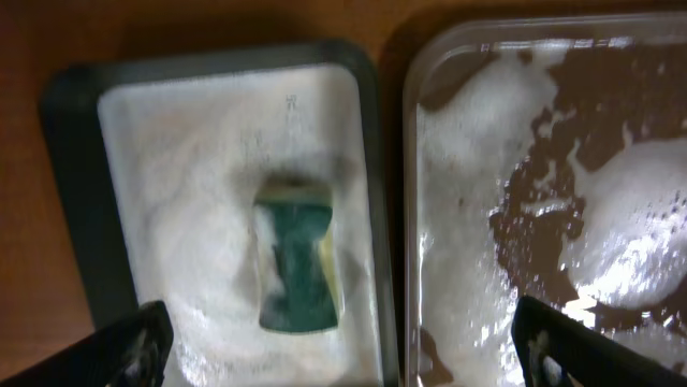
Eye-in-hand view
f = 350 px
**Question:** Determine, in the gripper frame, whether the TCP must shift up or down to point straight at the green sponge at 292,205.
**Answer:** down

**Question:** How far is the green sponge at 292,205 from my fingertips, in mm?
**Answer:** 123 millimeters

